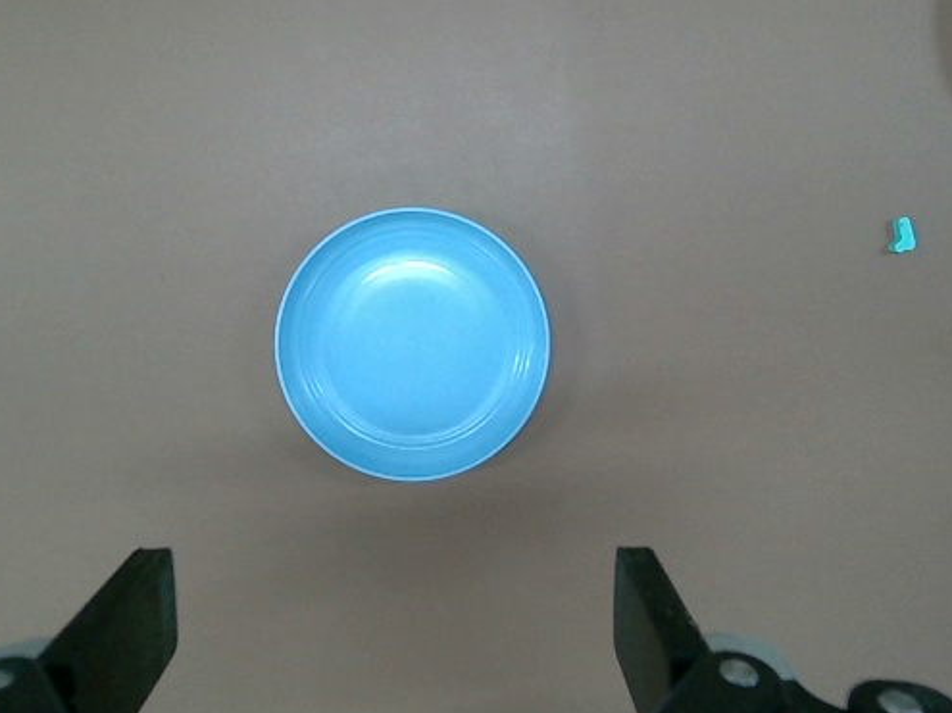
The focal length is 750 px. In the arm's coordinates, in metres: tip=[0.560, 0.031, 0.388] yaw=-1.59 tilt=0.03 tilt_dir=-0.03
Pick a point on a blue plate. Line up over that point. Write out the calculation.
Blue plate: pixel (412, 346)
Spot straight below the gripper: (431, 333)
Gap right in the picture ≈ -0.015 m
Gap up in the picture ≈ -0.010 m
Picture right, in the arm's axes = (cos(yaw), sin(yaw)) = (cos(-1.59), sin(-1.59)) = (-0.019, -1.000)
Picture up, in the arm's axes = (-sin(yaw), cos(yaw)) = (1.000, -0.019)
Move = gap right × picture right + gap up × picture up = -0.015 × (-0.019, -1.000) + (-0.010) × (1.000, -0.019) = (-0.010, 0.015) m
New position = tip + move = (0.560, 0.031) + (-0.010, 0.015) = (0.550, 0.046) m
Distance to move = √((-0.010)² + 0.015²) = 0.018 m
Lined up before the move (within 0.02 m)? 0.018 < 0.02, so yes
